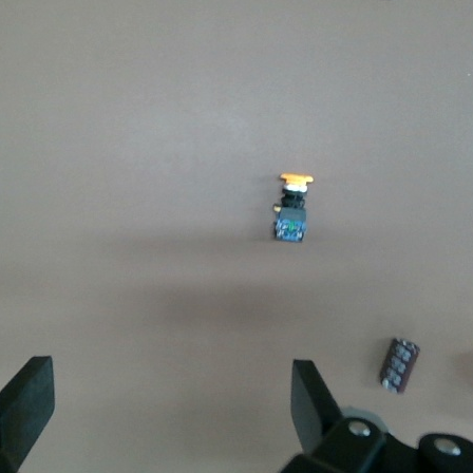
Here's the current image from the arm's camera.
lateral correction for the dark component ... right
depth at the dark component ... 50.1 cm
